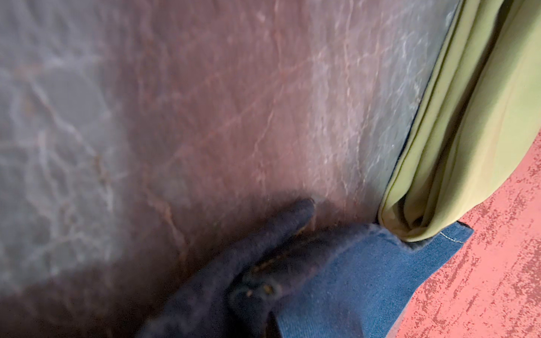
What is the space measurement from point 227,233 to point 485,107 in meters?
0.135

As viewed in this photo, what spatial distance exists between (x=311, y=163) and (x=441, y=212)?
92 millimetres

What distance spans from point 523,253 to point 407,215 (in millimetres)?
295

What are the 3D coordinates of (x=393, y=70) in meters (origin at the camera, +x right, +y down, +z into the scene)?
(0.052, -0.039, 0.112)

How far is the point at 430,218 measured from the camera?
0.146 metres

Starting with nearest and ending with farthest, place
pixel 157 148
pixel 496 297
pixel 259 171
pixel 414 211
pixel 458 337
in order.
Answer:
pixel 157 148, pixel 259 171, pixel 414 211, pixel 496 297, pixel 458 337

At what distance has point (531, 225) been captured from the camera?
1.034 feet

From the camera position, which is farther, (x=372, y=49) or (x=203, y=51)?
(x=372, y=49)

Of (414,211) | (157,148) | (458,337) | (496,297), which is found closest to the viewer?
(157,148)

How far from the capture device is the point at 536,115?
0.568ft

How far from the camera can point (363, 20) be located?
87mm

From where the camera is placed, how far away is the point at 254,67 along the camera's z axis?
0.063 m

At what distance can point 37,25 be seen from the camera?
0.035 metres

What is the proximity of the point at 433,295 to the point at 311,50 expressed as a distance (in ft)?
1.592

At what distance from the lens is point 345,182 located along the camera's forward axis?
0.117m

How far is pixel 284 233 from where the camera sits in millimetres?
90

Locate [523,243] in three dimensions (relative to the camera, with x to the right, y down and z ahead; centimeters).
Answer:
(31.1, 8.7, 32.4)

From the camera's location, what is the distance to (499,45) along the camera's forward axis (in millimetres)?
127

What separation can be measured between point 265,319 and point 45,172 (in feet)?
0.230

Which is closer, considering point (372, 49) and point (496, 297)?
point (372, 49)

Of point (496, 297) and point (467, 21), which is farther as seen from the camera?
point (496, 297)

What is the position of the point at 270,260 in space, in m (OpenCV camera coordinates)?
(0.000, 0.030, 0.088)

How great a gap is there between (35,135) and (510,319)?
0.515 metres
